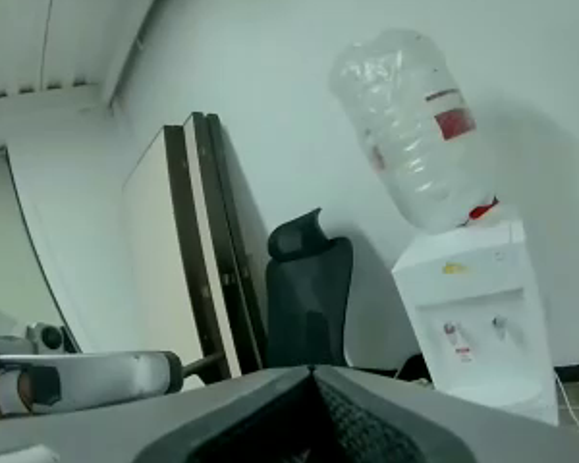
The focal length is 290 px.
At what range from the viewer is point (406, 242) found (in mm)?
1049

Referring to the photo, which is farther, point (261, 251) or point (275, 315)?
point (261, 251)

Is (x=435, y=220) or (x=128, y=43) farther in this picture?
(x=128, y=43)

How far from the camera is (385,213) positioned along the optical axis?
1074mm

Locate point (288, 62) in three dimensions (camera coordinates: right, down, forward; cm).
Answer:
(-1.5, -71.9, 114.6)

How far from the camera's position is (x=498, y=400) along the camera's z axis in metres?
0.515

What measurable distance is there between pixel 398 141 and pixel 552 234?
1.969ft

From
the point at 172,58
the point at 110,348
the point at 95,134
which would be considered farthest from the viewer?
the point at 95,134

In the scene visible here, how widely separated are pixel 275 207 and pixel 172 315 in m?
0.756

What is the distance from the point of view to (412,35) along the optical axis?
489 millimetres

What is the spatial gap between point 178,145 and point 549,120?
1.530 m

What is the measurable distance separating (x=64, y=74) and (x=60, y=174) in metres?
0.822

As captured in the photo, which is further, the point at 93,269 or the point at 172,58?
the point at 93,269

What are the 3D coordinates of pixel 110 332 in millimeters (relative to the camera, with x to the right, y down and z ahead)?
(-1330, 746, 1971)

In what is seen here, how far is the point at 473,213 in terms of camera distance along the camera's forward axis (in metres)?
0.527

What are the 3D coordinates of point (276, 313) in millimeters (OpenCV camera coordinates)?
(-54, 337, 1183)

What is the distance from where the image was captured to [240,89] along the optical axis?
1373 millimetres

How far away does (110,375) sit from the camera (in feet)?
0.412

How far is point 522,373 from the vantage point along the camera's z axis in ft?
1.623

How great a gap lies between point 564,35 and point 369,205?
2.814ft

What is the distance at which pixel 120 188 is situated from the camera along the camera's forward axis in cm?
228.1

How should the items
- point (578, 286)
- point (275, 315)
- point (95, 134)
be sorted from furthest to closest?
point (95, 134), point (275, 315), point (578, 286)

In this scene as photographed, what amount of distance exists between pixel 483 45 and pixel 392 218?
66.5cm
